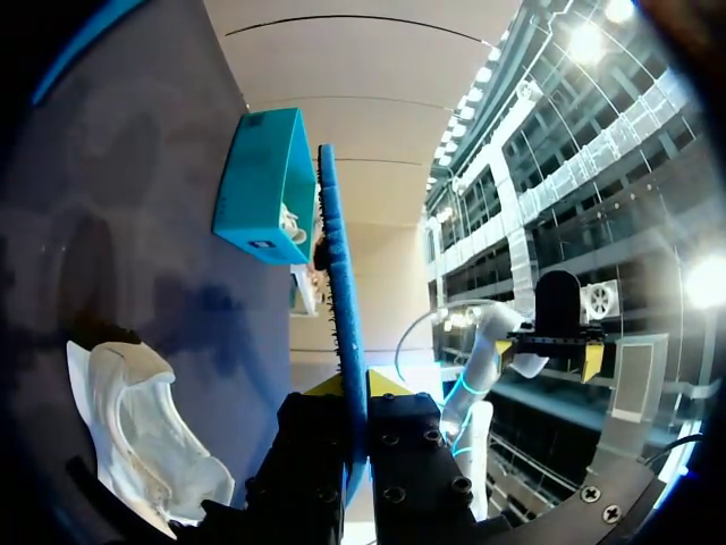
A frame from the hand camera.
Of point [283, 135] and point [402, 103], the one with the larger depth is point [402, 103].
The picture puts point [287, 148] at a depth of 404 mm.
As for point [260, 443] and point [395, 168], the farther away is point [395, 168].
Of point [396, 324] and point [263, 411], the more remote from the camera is point [396, 324].
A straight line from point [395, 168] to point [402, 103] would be 830 mm long.
